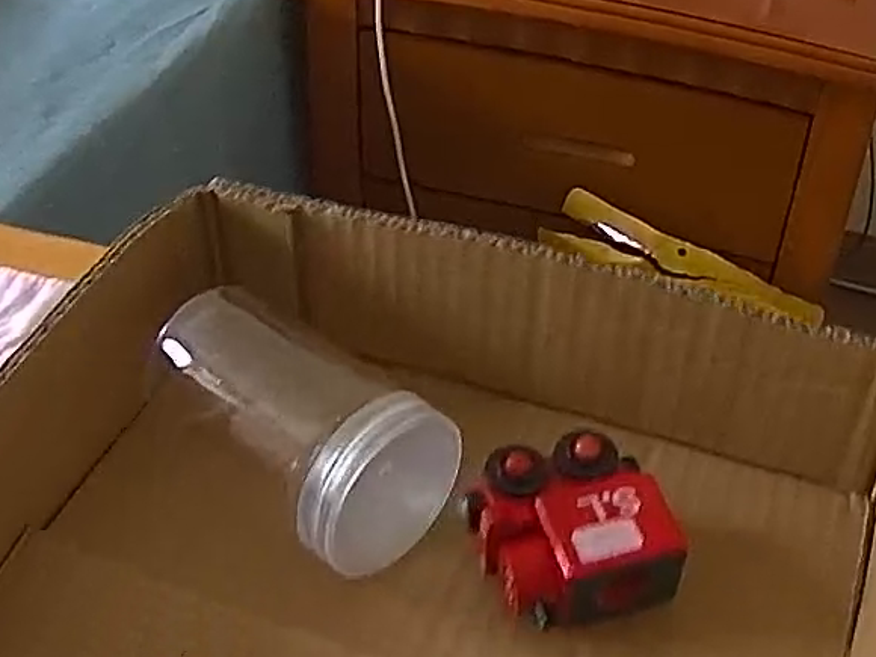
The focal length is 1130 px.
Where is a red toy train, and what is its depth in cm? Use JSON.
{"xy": [582, 539], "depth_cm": 30.7}
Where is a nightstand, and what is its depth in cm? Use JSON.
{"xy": [565, 49], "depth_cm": 84.0}
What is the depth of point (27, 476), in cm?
31.5
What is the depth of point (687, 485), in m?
0.36
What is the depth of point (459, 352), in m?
0.38
